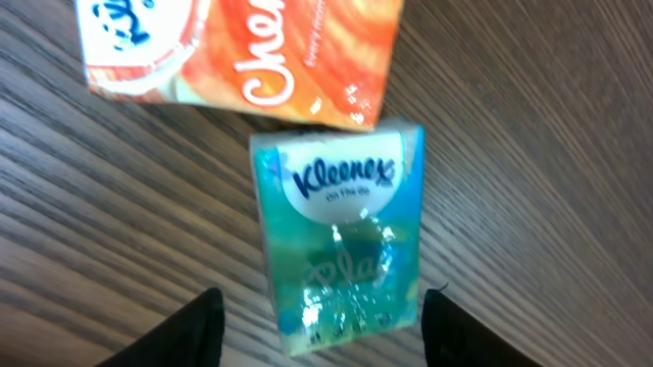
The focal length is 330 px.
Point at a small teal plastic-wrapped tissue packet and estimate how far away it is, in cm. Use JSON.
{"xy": [339, 179], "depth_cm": 9.4}
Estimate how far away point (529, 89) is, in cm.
13.2
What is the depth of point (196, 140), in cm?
10.9
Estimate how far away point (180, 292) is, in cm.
12.5
